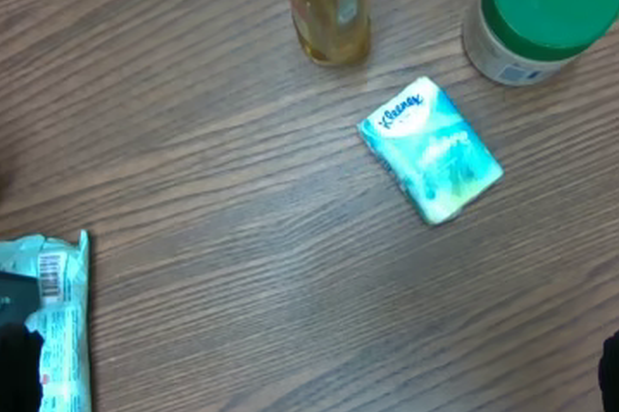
Operator: In image coordinates, must the green-lidded jar at 549,6 move up or down to reach the teal tissue pack at 421,138?
Robot: down
Operator: Are the jaws located left of the green-lidded jar at 549,6 in this frame?
Robot: yes
Operator: would sliding the gripper to the right take it further from the teal tissue pack at 421,138?
Robot: no
